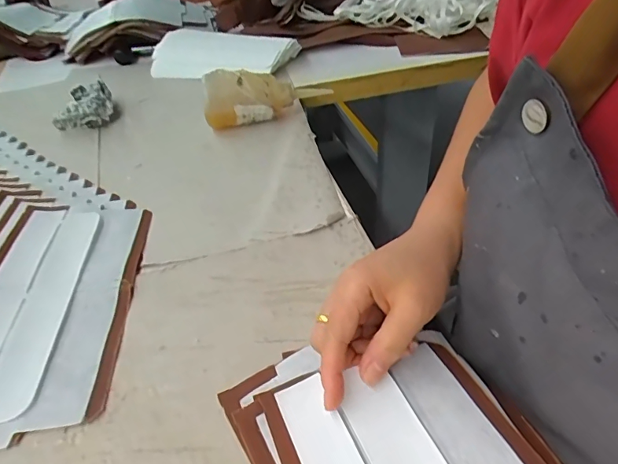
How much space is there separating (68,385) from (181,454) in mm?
99

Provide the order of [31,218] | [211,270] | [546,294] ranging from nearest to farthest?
[546,294], [211,270], [31,218]

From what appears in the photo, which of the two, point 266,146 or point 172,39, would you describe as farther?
point 172,39

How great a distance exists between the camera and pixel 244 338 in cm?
32.7

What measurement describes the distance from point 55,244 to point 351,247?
271 millimetres

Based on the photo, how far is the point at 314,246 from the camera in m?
0.395

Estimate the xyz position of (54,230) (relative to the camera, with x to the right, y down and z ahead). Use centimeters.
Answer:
(-24.3, -0.2, 42.9)

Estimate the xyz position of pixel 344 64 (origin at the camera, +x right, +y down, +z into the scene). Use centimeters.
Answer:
(5.6, -26.2, 70.4)

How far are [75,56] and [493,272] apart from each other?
30.39 inches

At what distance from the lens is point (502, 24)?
0.904 feet

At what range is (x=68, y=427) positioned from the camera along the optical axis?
28.4cm

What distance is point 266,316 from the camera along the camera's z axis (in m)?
0.343

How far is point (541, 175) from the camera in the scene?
19.3 centimetres

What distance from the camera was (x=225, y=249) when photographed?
0.401m

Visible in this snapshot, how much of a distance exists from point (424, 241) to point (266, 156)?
0.284 meters

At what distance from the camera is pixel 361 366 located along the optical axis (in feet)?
0.891

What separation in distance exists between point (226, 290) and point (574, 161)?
271 millimetres

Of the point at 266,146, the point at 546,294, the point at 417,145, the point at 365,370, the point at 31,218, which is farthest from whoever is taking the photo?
the point at 417,145

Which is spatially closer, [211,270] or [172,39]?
[211,270]

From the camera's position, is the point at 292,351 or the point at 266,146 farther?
the point at 266,146

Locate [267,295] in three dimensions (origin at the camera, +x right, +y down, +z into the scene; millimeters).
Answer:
(-33, 51, 359)

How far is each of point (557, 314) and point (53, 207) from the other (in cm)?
46.6

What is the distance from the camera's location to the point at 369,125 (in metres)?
0.960
